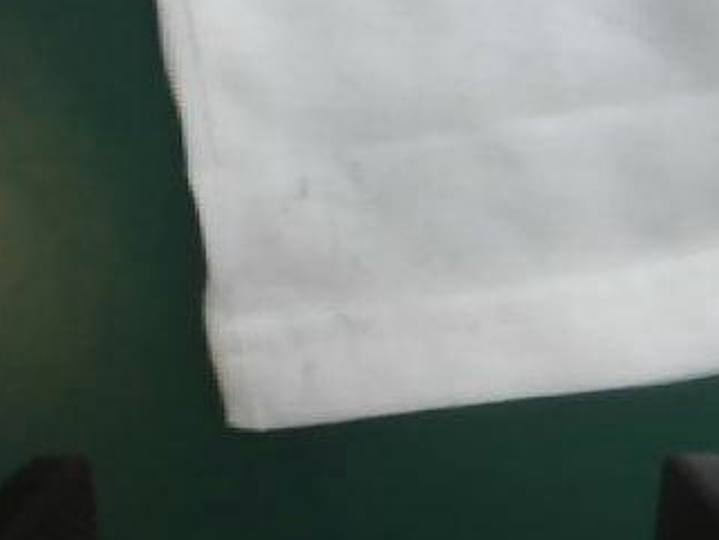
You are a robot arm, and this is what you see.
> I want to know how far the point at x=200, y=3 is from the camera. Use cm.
18.2 cm
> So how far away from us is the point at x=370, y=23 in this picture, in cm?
18.3 cm
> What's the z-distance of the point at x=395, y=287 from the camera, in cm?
19.4 cm
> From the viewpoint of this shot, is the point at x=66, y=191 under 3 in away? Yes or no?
No
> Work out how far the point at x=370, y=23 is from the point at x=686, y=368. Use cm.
8.2 cm
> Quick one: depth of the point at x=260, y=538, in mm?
206 mm
